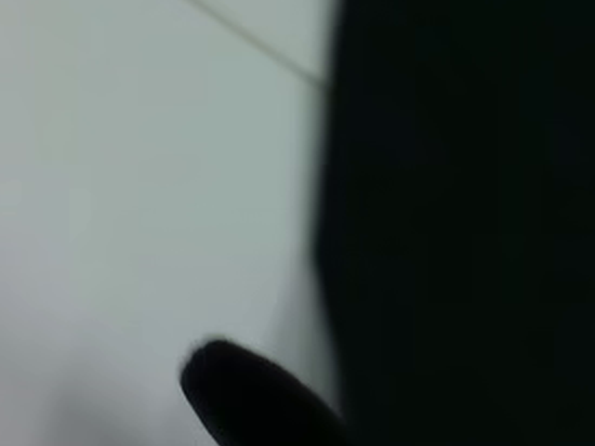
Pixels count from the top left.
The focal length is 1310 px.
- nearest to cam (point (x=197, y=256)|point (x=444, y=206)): point (x=197, y=256)
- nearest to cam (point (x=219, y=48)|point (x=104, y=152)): point (x=104, y=152)
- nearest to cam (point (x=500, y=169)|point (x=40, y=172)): point (x=40, y=172)
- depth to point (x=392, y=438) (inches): 12.9
